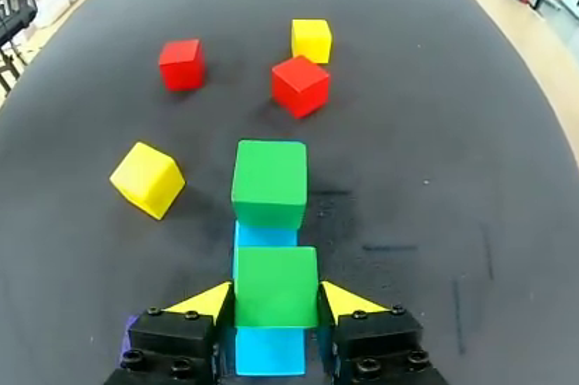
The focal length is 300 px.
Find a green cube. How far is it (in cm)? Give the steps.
Pixel: (275, 280)
Edge pixels: (234, 287), (317, 287)
Span in the image = 317 - 234 = 83 px
Physical span: about 2.8 cm
Distance = focal length * physical span / span in the image = 300 * 2.8 / 83 = 10.1 cm
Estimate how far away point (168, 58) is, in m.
0.207
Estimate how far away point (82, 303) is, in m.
0.141
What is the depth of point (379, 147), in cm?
20.4
